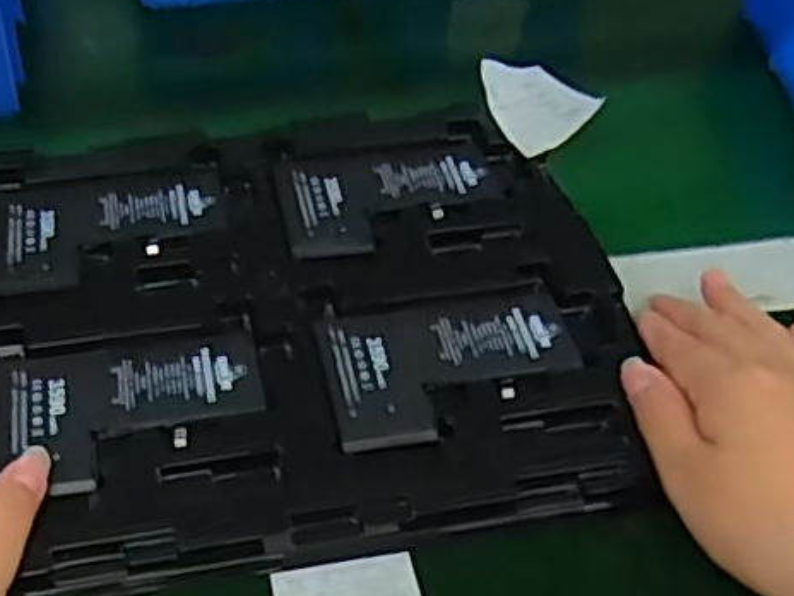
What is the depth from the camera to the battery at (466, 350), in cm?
38.3
